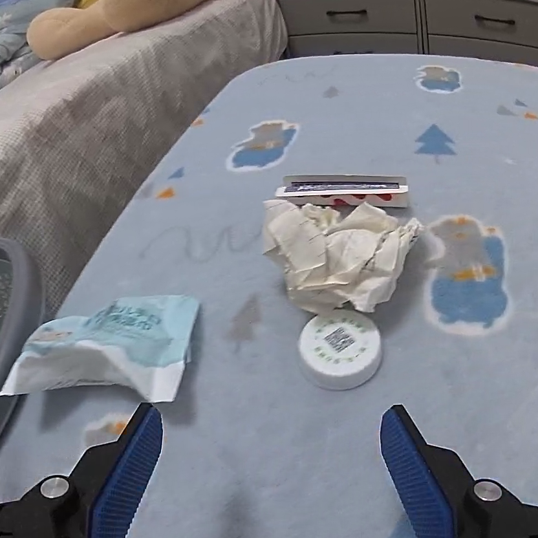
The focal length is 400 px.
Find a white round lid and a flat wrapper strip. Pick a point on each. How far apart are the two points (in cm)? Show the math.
White round lid: pixel (340, 352), depth ≈ 17.9 cm
Flat wrapper strip: pixel (343, 189), depth ≈ 24.5 cm
Offset in the image plane ≈ 9.8 cm
Depth offset = 24.5 - 17.9 = 6.6 cm
Straight-line distance = √(offset in the image plane² + depth offset²) = √(9.8² + 6.6²) = 11.8 cm
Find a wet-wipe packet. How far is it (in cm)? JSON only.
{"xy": [107, 352], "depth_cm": 17.4}
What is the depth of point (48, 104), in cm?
48.8
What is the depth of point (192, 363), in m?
0.206
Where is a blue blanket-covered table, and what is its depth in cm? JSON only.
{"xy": [498, 394], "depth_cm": 15.8}
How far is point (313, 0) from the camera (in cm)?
98.4
